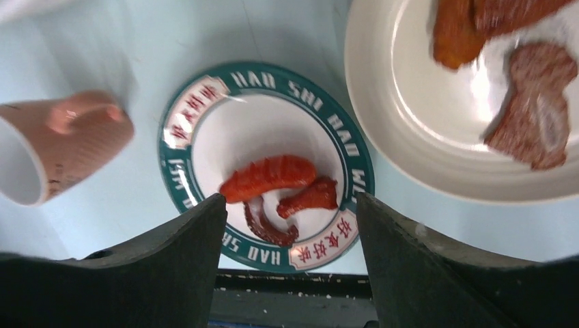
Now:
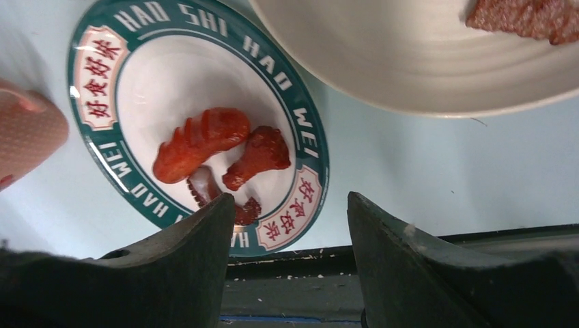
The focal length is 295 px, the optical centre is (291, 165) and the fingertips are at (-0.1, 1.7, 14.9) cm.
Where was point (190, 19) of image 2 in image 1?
[292, 92]
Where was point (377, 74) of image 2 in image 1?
[420, 160]
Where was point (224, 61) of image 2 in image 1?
[305, 125]
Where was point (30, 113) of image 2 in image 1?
[112, 121]
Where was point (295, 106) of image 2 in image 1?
[355, 168]
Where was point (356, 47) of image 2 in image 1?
[409, 139]
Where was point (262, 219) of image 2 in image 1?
[296, 243]
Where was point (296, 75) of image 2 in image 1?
[365, 149]
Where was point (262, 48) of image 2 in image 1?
[345, 125]
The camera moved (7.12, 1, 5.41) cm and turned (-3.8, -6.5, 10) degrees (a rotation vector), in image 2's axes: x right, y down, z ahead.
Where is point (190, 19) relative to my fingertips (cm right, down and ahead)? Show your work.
Same point in image 1: (292, 92)
Lens distortion: small
With the camera's turn undone = (292, 92) rotated by (3.8, 6.5, -10) degrees = (311, 69)
Shift in x = 311 − 190 = 121 px
Pixels from centre = 311 − 291 = 20 px
Depth = (focal length × move right − pixels from centre × move ahead) ÷ shift = (295 × 7.12 − 20 × 5.41) ÷ 121 = (2100.4 − 108.2) ÷ 121 = 1992.2 ÷ 121 = 16.5 cm
Right of the camera = (x − centre x) × depth ÷ focal length = (190 − 291) × 16.5 ÷ 295 = -5.6 cm
Down from the camera = (y − centre y) × depth ÷ focal length = (19 − 165) × 16.5 ÷ 295 = -8.2 cm
Offset = (right, down, depth) − fingertips = (-5.6, -8.2, 16.5) − (-0.1, 1.7, 14.9) = (-5.5, -9.9, 1.6) cm
Between the fingers? no
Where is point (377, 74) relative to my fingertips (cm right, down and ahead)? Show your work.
Same point in image 1: (420, 160)
Lens distortion: small
With the camera's turn undone = (420, 160) rotated by (3.8, 6.5, -10) degrees = (458, 113)
Shift in x = 458 − 377 = 81 px
Pixels from centre = 458 − 291 = 167 px
Depth = (focal length × move right − pixels from centre × move ahead) ÷ shift = (295 × 7.12 − 167 × 5.41) ÷ 81 = (2100.4 − 903.47) ÷ 81 = 1196.93 ÷ 81 = 14.8 cm
Right of the camera = (x − centre x) × depth ÷ focal length = (377 − 291) × 14.8 ÷ 295 = 4.3 cm
Down from the camera = (y − centre y) × depth ÷ focal length = (74 − 165) × 14.8 ÷ 295 = -4.6 cm
Offset = (right, down, depth) − fingertips = (4.3, -4.6, 14.8) − (-0.1, 1.7, 14.9) = (4.4, -6.3, -0.1) cm
Between the fingers? no
